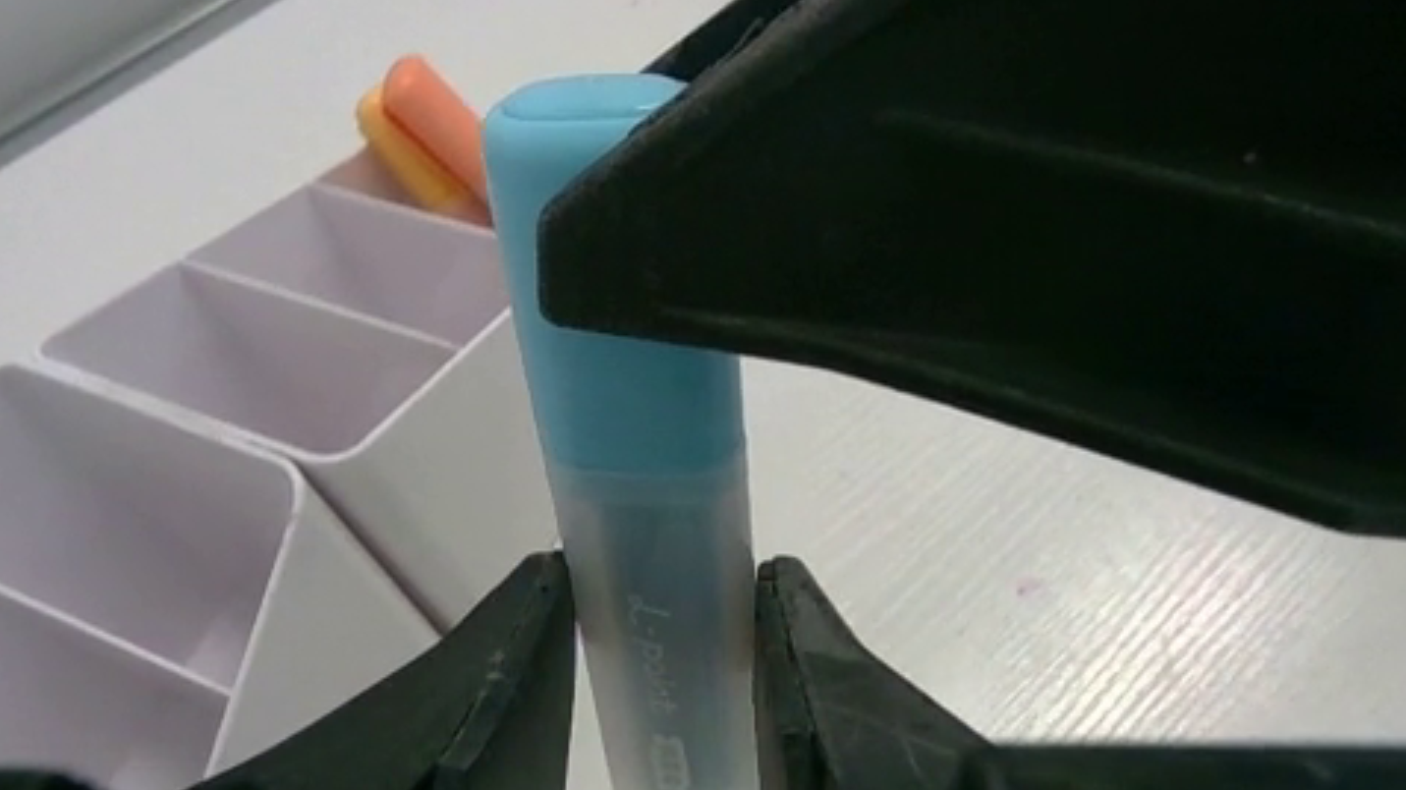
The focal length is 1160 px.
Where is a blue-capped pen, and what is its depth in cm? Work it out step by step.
Position in the image: (635, 420)
Opposite edges: (553, 492), (741, 453)
Span in the image = √((741 − 553)² + (492 − 453)²) = 192 px
True span ≈ 2.2 cm
Distance = focal length × true span ÷ span in the image = 1160 × 2.2 ÷ 192 = 13.3 cm
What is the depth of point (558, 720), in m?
0.134
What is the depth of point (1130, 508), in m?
0.369
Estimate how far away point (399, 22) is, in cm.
52.0
